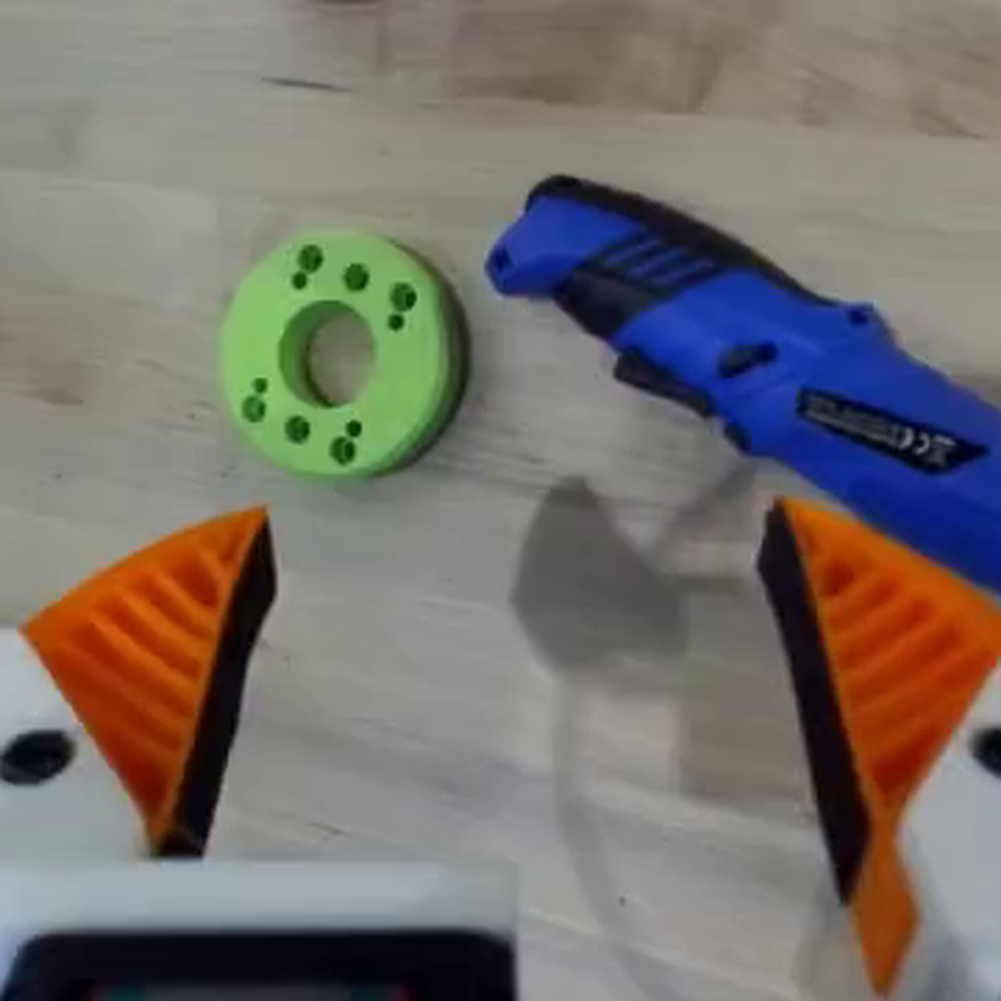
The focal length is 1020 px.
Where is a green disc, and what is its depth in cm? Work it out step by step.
Pixel: (332, 273)
Edge pixels: (342, 232), (342, 476)
Span in the image = 476 - 232 = 244 px
True span: about 8.6 cm
Depth = focal length * true span / span in the image = 1020 * 8.6 / 244 = 36.0 cm
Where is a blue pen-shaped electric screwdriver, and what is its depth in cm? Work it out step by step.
Pixel: (777, 360)
Edge pixels: (816, 482), (894, 344)
Span in the image = sqrt((894 - 816)^2 + (482 - 344)^2) = 159 px
True span: about 4.5 cm
Depth = focal length * true span / span in the image = 1020 * 4.5 / 159 = 28.9 cm
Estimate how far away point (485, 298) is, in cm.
36.2
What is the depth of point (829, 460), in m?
0.290
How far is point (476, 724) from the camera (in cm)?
36.5
